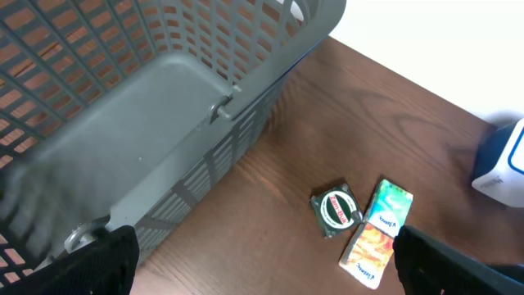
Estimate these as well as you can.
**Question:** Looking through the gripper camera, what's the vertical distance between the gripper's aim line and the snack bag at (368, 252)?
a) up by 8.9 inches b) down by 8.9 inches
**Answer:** b) down by 8.9 inches

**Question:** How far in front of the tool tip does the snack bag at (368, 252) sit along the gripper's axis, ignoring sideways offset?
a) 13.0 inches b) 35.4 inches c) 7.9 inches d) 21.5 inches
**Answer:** c) 7.9 inches

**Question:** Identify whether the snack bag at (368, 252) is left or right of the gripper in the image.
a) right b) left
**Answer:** a) right

